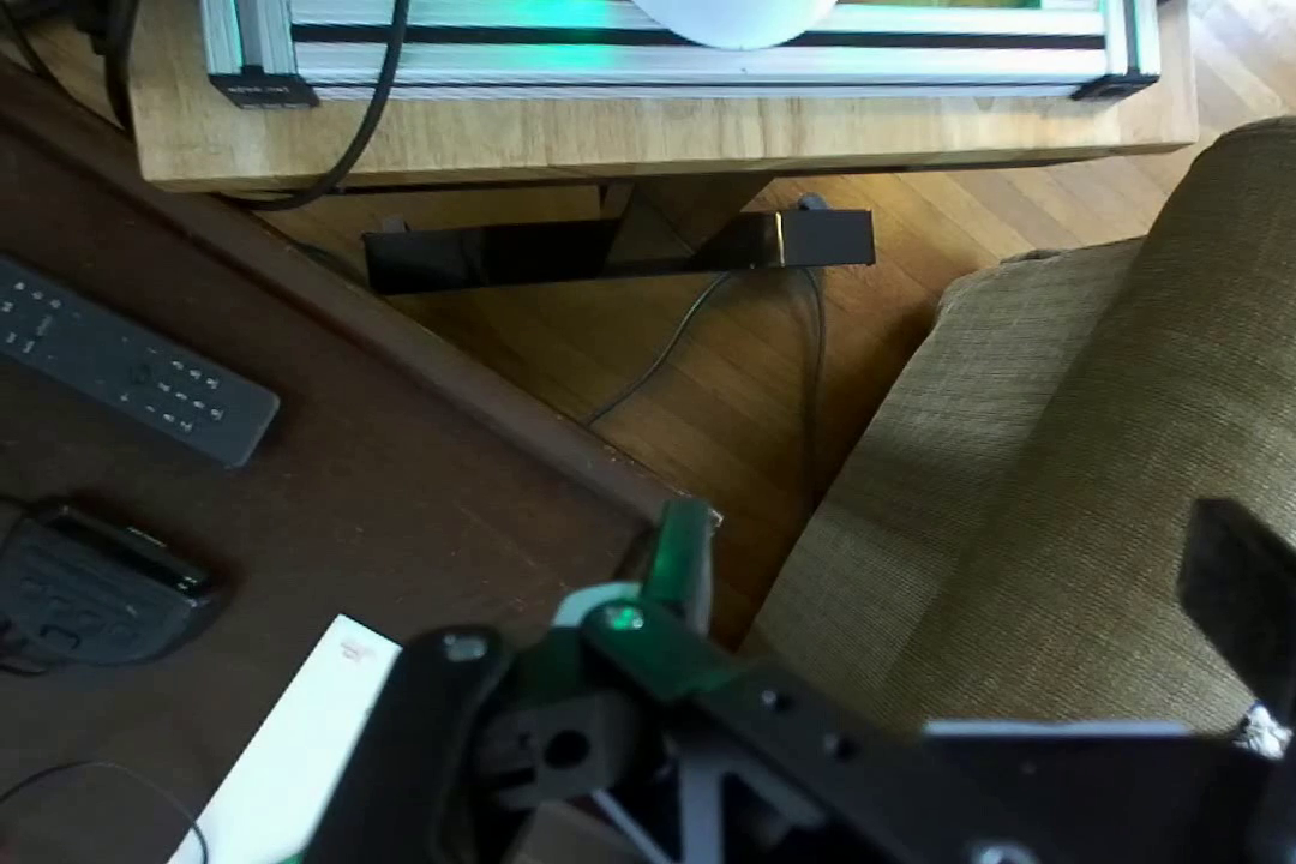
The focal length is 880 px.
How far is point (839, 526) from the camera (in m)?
1.098
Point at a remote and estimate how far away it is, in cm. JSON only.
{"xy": [131, 366], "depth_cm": 46.8}
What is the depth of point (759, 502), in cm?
127.9
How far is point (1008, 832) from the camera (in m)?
0.072
